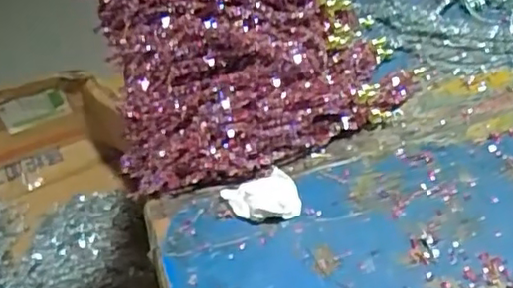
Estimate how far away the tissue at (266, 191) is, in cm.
44.2
